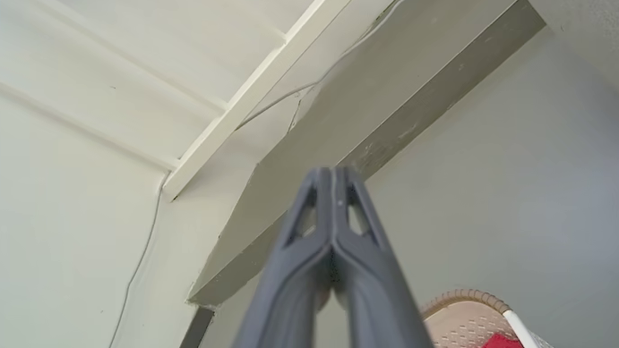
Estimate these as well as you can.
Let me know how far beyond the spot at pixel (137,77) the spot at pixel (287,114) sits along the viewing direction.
Around 0.181 m
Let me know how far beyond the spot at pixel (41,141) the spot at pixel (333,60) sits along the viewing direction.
Around 0.169 m
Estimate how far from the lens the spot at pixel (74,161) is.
Around 0.897 m
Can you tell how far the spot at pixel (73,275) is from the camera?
Around 0.913 m
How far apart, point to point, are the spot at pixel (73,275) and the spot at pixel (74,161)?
Around 0.233 m
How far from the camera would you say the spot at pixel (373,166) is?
Around 0.810 m
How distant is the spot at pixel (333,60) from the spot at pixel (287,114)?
Around 0.191 m
